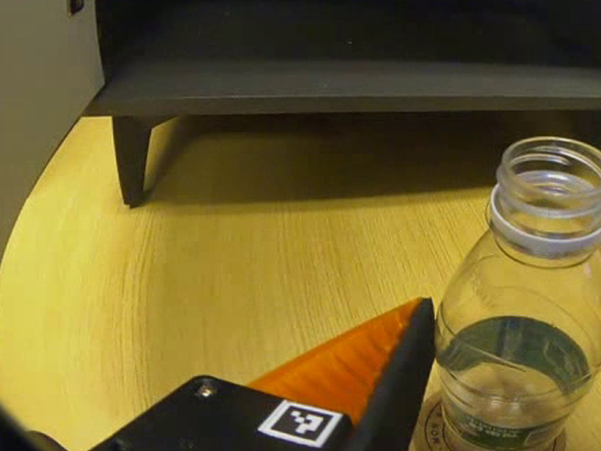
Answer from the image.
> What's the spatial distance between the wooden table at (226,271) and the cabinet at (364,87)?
18.3 cm
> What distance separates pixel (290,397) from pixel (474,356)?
5.4 cm
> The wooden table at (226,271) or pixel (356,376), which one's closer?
pixel (356,376)
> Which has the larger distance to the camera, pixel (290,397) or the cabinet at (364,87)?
the cabinet at (364,87)
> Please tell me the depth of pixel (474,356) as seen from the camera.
11.6 cm
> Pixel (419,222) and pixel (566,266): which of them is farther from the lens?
pixel (419,222)
